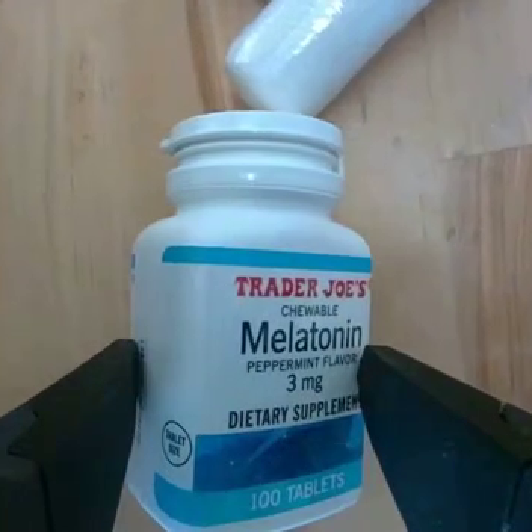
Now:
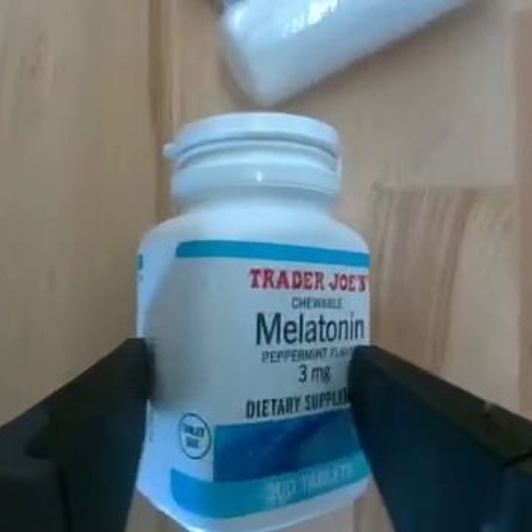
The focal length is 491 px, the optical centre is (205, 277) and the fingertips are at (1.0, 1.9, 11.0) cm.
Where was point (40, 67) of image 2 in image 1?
[87, 91]
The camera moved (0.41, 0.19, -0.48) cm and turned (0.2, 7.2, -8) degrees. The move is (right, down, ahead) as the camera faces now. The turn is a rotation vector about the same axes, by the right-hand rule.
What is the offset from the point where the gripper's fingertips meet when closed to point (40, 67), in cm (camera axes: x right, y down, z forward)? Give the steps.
Match in image 1: (87, 91)
Lens distortion: small
Corrected for the turn = (87, 91) rotated by (-0.2, -7.2, 8) degrees = (48, 67)
Disparity in x = 48 - 40 = 8 px, too small to triangulate
Depth ≈ 12.9 cm
Right of the camera = (x - centre x) * depth / focal length = (40 - 205) * 12.9 / 491 = -4.3 cm
Down from the camera = (y - centre y) * depth / focal length = (67 - 277) * 12.9 / 491 = -5.5 cm
From the fingertips = (right, down, depth) - fingertips = (-4.3, -5.5, 12.9) - (1.0, 1.9, 11.0) = (-5.3, -7.4, 1.9) cm
Between the fingers? no
